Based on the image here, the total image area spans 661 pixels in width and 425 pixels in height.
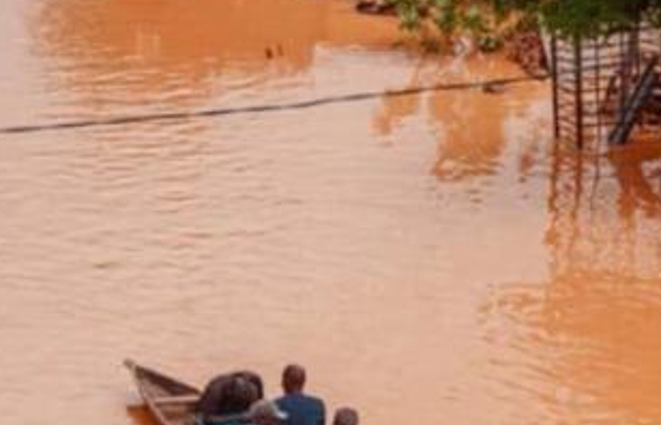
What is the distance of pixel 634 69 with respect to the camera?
90.3 feet

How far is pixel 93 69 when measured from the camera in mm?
31580

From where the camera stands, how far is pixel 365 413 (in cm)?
1898

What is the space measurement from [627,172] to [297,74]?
21.3 ft

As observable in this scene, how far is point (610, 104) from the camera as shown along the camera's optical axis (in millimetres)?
27821

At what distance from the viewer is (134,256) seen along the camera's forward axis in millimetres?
23168

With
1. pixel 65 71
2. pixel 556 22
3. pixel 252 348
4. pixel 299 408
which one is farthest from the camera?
pixel 65 71

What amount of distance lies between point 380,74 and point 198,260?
8630 millimetres

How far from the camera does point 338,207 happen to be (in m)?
24.8

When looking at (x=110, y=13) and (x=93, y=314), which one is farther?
(x=110, y=13)

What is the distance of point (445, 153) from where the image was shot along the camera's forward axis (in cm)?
2701

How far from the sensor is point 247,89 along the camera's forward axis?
30.3 meters

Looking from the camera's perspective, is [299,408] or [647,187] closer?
[299,408]

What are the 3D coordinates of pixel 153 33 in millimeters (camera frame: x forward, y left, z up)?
(33897, 2581, 2614)

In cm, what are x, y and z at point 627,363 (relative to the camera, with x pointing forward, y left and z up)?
(2027, -260, -132)

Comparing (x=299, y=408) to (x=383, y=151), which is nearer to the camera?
(x=299, y=408)

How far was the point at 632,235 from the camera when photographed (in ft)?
78.7

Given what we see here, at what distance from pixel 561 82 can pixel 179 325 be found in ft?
28.4

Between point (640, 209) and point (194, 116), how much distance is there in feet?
21.0

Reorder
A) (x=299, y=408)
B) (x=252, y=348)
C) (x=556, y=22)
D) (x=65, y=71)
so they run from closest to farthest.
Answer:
(x=299, y=408), (x=252, y=348), (x=556, y=22), (x=65, y=71)

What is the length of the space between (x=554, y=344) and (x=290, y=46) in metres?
13.0

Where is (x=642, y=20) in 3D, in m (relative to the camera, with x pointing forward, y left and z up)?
(25.83, -3.49, 2.15)

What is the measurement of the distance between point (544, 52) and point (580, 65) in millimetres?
3896
